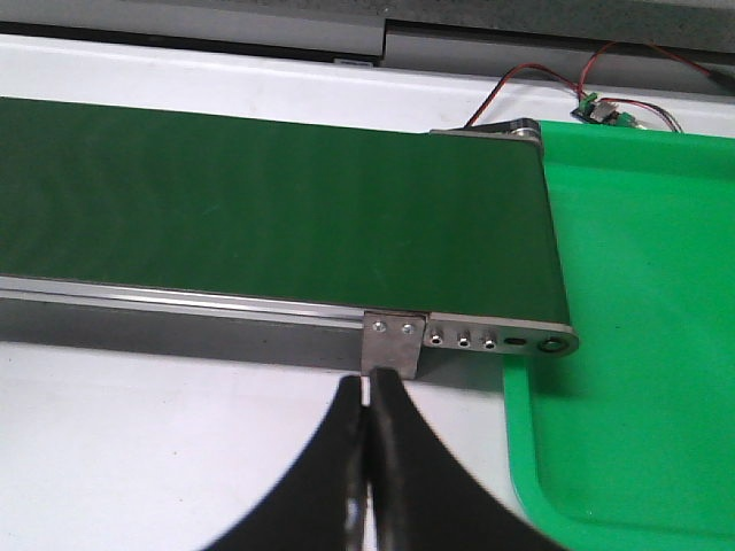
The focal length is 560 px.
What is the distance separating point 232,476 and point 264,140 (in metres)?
0.21

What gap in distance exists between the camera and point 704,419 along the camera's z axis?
13.17 inches

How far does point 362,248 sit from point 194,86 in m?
0.29

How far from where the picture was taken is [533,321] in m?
0.29

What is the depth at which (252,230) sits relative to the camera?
325 millimetres

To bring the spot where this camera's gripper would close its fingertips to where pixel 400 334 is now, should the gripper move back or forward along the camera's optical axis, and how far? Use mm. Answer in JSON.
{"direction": "forward", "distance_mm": 187}

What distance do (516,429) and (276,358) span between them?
0.15m

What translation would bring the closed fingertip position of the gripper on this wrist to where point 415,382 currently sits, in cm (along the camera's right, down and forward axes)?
(2.8, 4.2, 23.0)

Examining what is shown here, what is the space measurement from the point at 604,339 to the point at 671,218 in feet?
0.44

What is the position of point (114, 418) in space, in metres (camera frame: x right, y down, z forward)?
(-0.141, 0.089, 0.323)

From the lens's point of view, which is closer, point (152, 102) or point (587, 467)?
point (587, 467)

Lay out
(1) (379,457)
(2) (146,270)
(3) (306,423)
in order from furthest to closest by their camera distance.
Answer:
(3) (306,423)
(2) (146,270)
(1) (379,457)

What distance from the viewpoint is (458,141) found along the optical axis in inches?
15.00

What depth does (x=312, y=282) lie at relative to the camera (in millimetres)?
305

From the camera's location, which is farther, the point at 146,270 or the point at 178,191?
the point at 178,191

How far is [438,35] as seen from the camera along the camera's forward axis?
1.728 feet

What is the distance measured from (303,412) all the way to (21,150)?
0.24 meters

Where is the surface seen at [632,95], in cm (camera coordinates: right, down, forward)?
(25.2, -15.6, 53.6)

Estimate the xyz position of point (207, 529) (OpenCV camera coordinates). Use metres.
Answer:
(-0.080, 0.136, 0.290)

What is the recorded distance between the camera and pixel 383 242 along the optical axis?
12.75 inches

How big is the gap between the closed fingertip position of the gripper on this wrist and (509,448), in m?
0.20

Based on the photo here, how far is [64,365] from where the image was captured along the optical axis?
34.1 centimetres

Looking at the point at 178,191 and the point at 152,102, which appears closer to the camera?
the point at 178,191

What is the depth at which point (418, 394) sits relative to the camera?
1.120 ft

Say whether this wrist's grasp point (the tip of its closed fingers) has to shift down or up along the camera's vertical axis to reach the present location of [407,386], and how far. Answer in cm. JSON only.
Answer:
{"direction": "down", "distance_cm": 4.4}

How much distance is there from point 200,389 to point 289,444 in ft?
0.21

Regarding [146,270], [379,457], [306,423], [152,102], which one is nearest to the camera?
[379,457]
